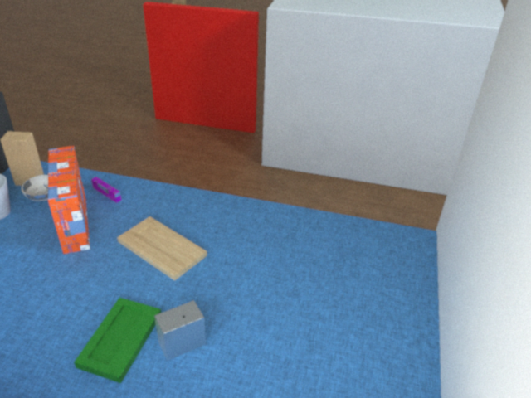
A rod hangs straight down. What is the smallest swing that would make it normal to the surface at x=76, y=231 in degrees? 90 degrees.
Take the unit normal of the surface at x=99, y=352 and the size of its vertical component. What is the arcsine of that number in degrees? 89 degrees.
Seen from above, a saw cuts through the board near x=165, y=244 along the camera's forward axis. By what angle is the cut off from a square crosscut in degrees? 38 degrees.
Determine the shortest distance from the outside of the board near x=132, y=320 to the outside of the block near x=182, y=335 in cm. 2.2 cm.
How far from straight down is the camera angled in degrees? 52 degrees.
